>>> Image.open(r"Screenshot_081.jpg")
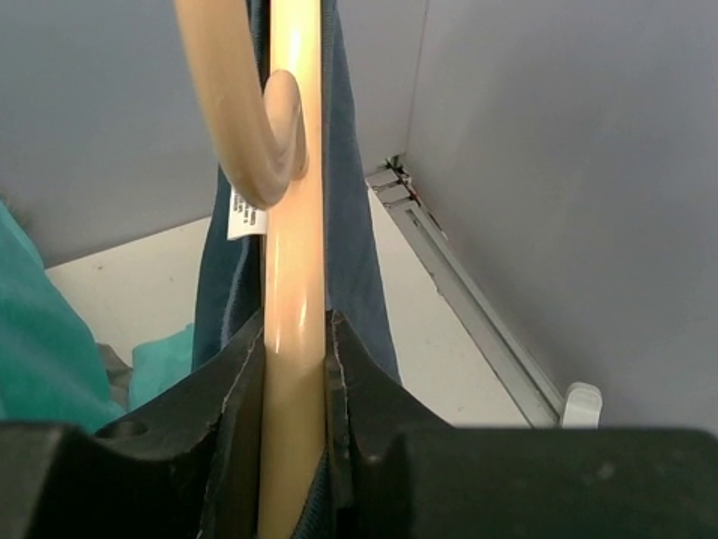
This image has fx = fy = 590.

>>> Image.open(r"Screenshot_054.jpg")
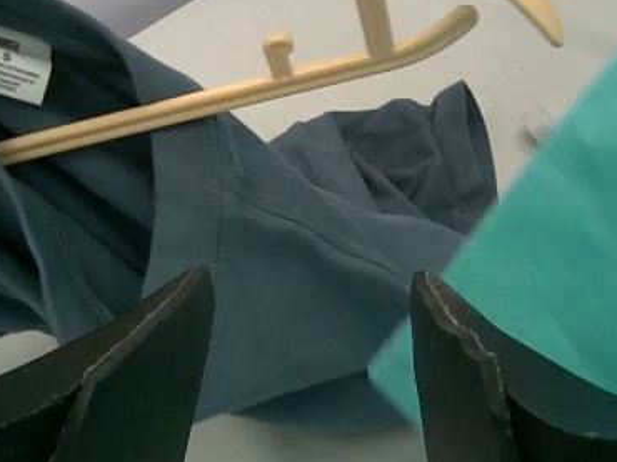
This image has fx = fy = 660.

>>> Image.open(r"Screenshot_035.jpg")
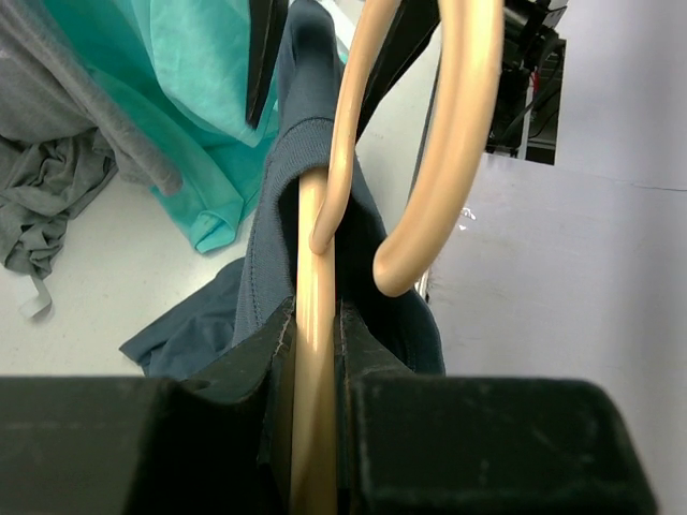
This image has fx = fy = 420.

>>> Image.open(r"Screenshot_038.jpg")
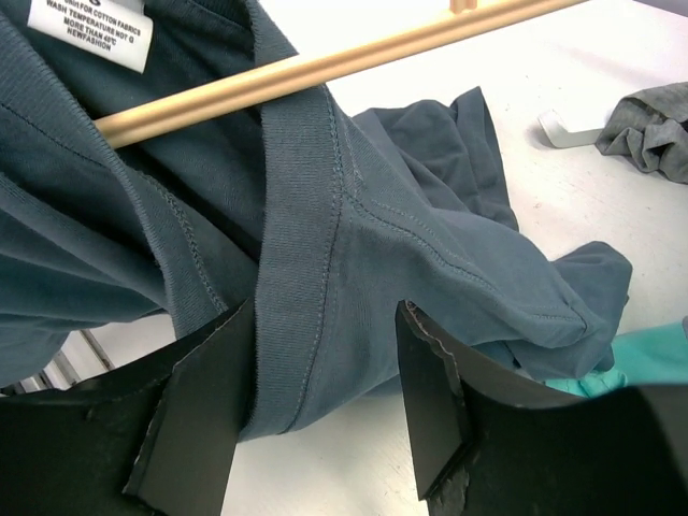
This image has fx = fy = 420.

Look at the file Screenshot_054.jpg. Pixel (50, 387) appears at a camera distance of 8.3 cm.
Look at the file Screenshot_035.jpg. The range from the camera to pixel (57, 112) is 52.4 cm.
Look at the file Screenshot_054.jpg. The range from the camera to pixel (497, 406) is 8.1 cm.
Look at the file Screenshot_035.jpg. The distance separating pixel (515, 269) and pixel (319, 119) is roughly 41.2 cm.
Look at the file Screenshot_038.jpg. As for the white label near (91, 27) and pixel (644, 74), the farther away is pixel (644, 74).
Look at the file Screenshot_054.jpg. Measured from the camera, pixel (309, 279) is 27.2 cm away.
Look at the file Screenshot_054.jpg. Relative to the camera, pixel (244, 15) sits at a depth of 71.5 cm.
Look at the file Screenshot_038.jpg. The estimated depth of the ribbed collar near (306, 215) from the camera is 12.7 cm.
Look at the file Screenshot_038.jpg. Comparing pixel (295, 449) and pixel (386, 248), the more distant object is pixel (295, 449).
